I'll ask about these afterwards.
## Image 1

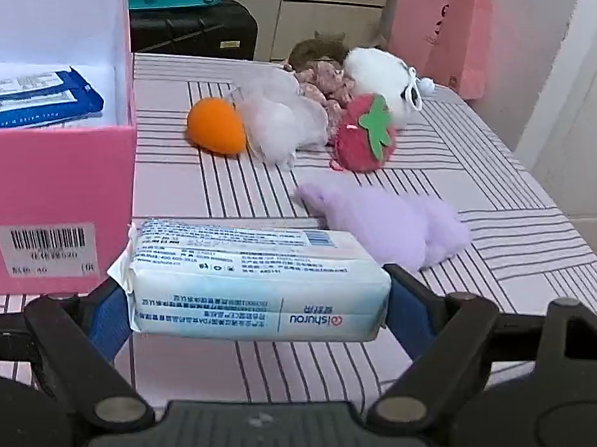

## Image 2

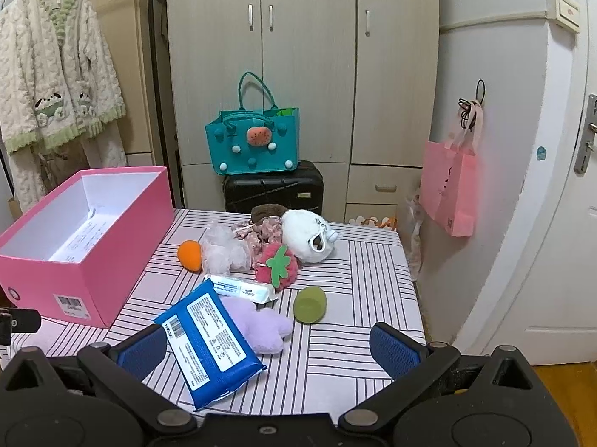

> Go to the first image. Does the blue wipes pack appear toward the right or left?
left
